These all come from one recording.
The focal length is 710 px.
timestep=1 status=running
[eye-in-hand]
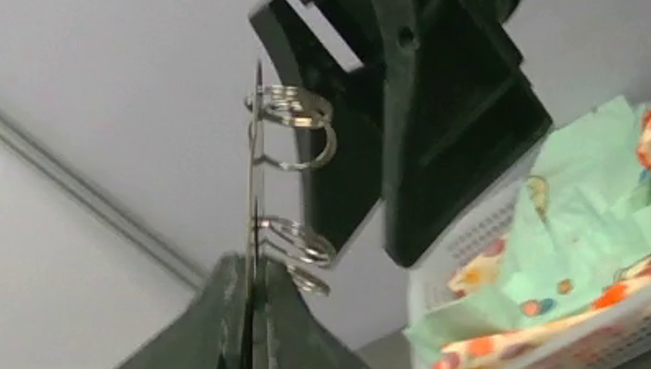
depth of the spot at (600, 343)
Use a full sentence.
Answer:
Seen from the camera, the spot at (600, 343) lies at a depth of 68.9 centimeters.
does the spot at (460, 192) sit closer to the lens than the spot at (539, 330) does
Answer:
Yes
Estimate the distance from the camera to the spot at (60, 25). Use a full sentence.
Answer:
The distance between the lens and the spot at (60, 25) is 86.0 centimeters.
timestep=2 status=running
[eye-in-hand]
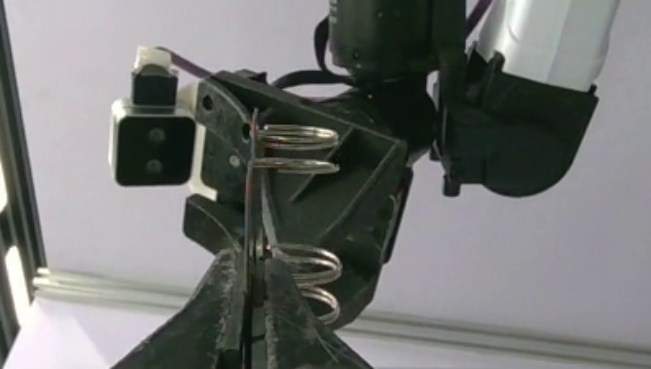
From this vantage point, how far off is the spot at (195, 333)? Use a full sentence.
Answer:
The camera's distance to the spot at (195, 333) comes out to 9.5 centimeters.
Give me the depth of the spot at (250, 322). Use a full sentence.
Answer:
Relative to the camera, the spot at (250, 322) sits at a depth of 10.3 centimeters.
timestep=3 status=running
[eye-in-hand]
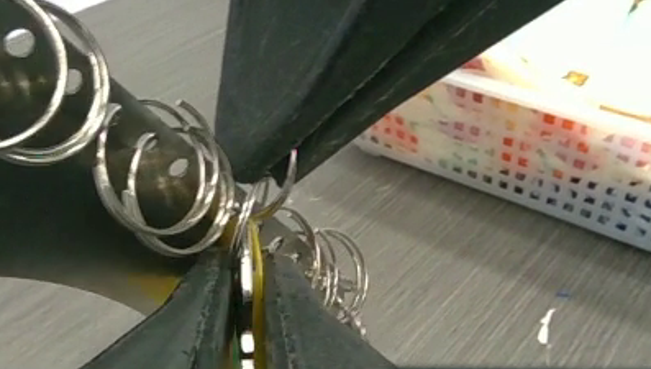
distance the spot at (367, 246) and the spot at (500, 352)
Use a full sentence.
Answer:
The Euclidean distance from the spot at (367, 246) to the spot at (500, 352) measures 10.4 centimeters.
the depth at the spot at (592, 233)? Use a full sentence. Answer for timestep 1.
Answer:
The z-distance from the camera to the spot at (592, 233) is 75.9 centimeters.
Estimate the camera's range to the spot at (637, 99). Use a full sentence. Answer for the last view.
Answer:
The distance between the lens and the spot at (637, 99) is 45.7 centimeters.
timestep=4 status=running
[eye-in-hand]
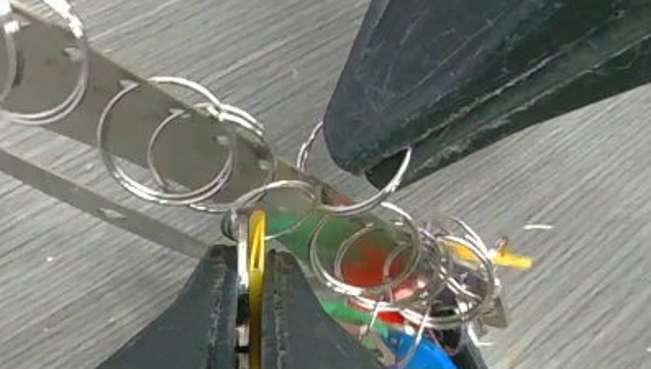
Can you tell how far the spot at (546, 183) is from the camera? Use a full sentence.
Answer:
The spot at (546, 183) is at a depth of 25.7 centimeters.
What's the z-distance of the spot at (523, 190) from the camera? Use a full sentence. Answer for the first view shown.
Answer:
Seen from the camera, the spot at (523, 190) lies at a depth of 85.2 centimeters.
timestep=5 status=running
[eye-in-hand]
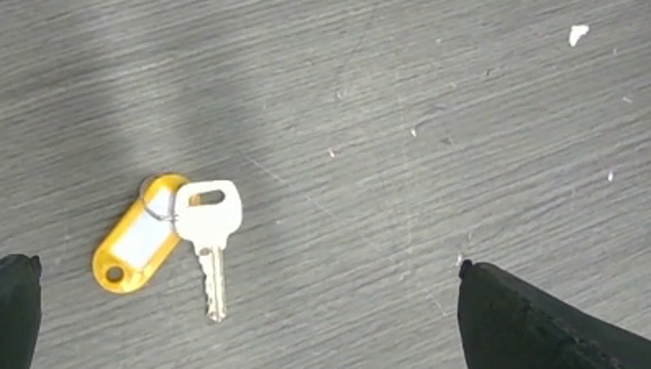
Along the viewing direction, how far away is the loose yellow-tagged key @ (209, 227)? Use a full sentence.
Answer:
In camera coordinates, the loose yellow-tagged key @ (209, 227) has a depth of 25.7 centimeters.
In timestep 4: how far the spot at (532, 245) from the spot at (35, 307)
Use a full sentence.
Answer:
The actual distance between the spot at (532, 245) and the spot at (35, 307) is close to 15.9 centimeters.
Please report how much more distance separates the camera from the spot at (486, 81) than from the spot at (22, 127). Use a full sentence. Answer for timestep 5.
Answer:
The additional distance from the camera to the spot at (486, 81), beyond the spot at (22, 127), is 5.7 centimeters.
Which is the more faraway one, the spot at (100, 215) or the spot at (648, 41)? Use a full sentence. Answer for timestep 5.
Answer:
Of the pair the spot at (100, 215) and the spot at (648, 41), the one farther out is the spot at (648, 41).
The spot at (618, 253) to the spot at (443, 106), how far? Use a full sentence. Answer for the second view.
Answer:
The 3D distance between the spot at (618, 253) and the spot at (443, 106) comes to 67.1 centimeters.
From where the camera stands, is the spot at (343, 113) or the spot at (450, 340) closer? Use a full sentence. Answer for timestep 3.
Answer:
Weighing the spot at (343, 113) against the spot at (450, 340) for camera distance, the nearer is the spot at (343, 113).
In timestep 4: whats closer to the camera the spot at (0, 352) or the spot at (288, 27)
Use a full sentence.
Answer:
Between the spot at (0, 352) and the spot at (288, 27), the one more in the foreground is the spot at (0, 352).
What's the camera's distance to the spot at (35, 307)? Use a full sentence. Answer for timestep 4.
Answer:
The scene depth at the spot at (35, 307) is 19.1 centimeters.
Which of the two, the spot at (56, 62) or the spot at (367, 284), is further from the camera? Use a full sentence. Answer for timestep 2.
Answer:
Of the spot at (56, 62) and the spot at (367, 284), the more distant from the viewpoint is the spot at (56, 62).
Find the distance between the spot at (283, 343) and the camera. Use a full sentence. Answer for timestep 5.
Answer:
The camera is separated from the spot at (283, 343) by 27.5 centimeters.
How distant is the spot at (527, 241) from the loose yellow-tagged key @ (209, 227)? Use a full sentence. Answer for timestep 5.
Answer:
A string stretched from the loose yellow-tagged key @ (209, 227) to the spot at (527, 241) would measure 13.6 centimeters.
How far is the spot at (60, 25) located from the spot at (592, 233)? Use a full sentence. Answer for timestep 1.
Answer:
Measured point to point, the spot at (60, 25) and the spot at (592, 233) are 66.5 centimeters apart.
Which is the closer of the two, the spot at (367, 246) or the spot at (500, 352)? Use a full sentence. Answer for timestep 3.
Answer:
Comparing how far the spot at (367, 246) and the spot at (500, 352) are from the camera, the nearer is the spot at (500, 352).
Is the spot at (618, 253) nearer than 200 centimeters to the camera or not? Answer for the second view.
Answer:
Yes
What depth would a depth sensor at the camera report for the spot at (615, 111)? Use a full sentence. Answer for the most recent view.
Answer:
Relative to the camera, the spot at (615, 111) sits at a depth of 31.3 centimeters.
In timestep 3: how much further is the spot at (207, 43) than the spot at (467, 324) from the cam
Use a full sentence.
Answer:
The difference in camera distance, the spot at (207, 43) minus the spot at (467, 324), is 27.1 centimeters.
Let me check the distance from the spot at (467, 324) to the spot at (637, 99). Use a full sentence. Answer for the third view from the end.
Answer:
A straight line from the spot at (467, 324) to the spot at (637, 99) would be 18.1 centimeters long.
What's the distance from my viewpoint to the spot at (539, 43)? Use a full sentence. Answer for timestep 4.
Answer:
The camera's distance to the spot at (539, 43) comes out to 11.3 centimeters.
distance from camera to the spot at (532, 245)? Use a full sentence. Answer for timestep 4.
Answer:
The distance between the lens and the spot at (532, 245) is 24.3 centimeters.
